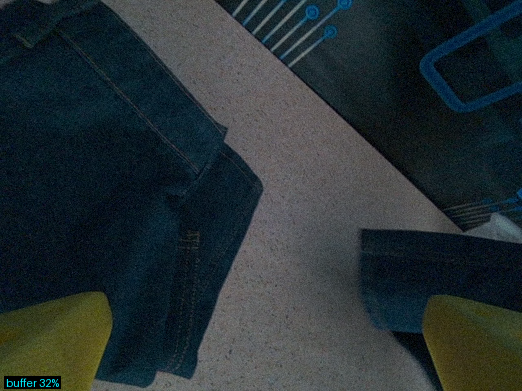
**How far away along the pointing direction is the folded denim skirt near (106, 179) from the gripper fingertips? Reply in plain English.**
Looks like 131 mm.

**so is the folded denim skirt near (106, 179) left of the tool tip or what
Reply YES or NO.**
YES

